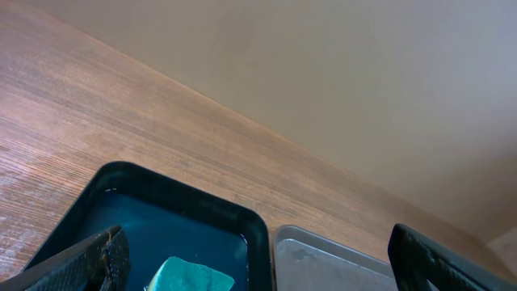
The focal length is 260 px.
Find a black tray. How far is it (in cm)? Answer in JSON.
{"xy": [180, 222], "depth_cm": 29.3}
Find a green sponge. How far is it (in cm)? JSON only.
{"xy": [180, 276], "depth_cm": 21.3}
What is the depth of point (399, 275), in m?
0.088
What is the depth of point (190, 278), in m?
0.215
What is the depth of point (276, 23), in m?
0.515
